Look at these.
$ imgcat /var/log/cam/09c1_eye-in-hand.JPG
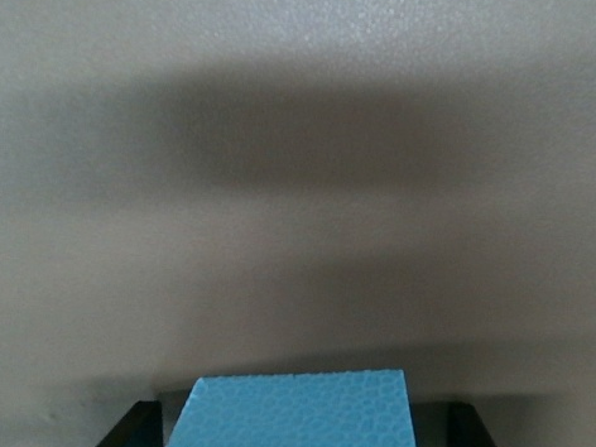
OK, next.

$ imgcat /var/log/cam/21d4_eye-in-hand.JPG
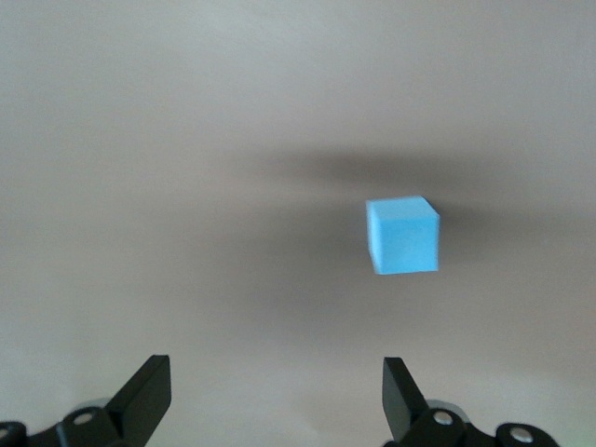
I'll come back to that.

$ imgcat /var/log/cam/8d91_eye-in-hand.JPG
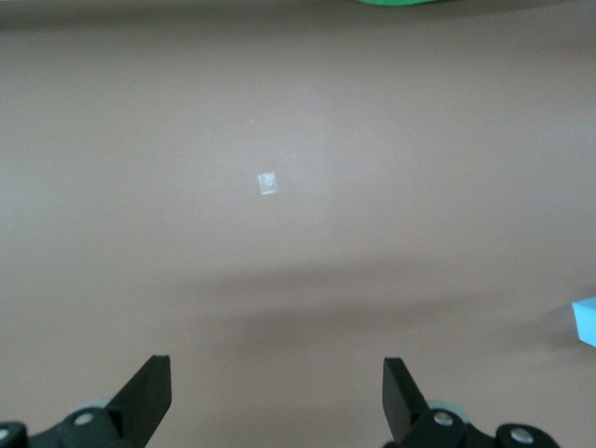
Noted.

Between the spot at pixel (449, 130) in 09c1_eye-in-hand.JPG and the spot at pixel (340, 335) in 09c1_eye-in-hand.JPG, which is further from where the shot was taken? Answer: The spot at pixel (340, 335) in 09c1_eye-in-hand.JPG
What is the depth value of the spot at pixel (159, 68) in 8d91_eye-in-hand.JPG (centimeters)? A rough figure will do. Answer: 51 centimetres
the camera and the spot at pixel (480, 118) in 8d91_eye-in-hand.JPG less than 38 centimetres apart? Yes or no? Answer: No
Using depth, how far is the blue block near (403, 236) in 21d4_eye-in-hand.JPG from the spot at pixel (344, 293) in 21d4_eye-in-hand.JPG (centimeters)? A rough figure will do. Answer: 14 centimetres
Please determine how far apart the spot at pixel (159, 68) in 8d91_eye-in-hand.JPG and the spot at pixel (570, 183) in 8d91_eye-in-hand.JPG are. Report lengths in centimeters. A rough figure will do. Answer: 63 centimetres
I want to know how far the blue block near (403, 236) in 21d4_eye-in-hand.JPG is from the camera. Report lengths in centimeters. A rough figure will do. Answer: 34 centimetres
